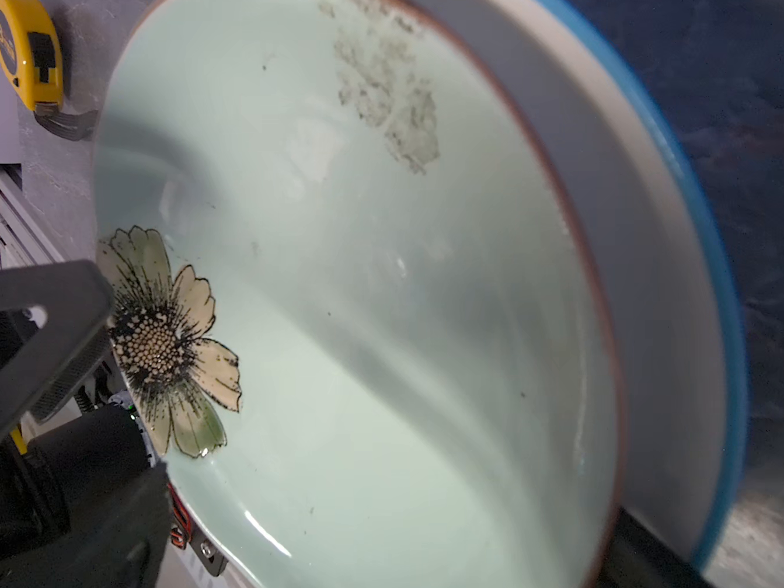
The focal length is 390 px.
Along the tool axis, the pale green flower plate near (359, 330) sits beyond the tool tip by 4 cm.
